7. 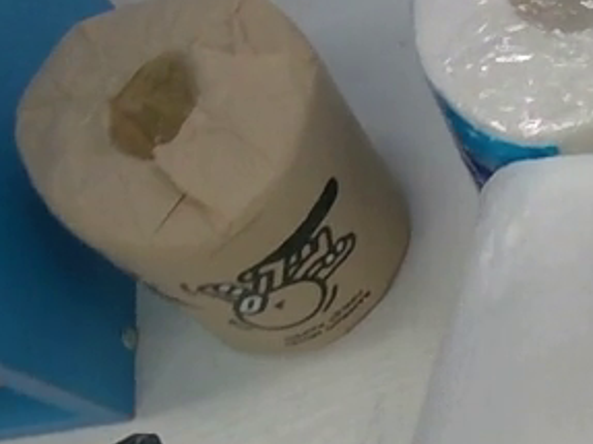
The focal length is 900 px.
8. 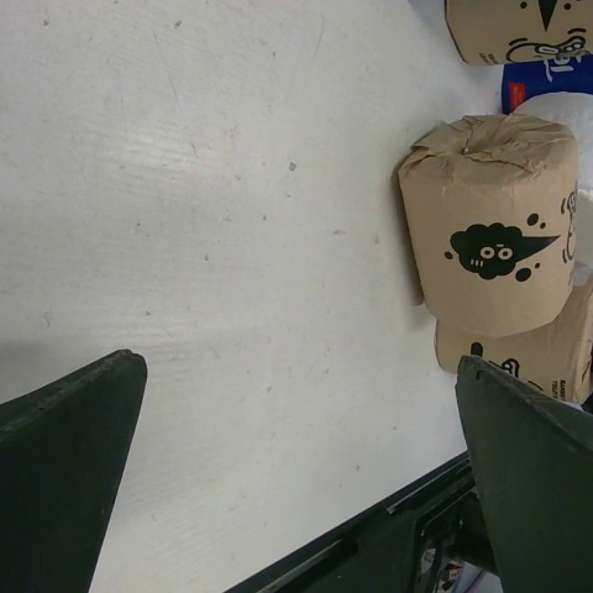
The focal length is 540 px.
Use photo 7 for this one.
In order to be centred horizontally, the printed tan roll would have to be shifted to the right.
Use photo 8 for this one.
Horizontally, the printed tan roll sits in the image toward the right.
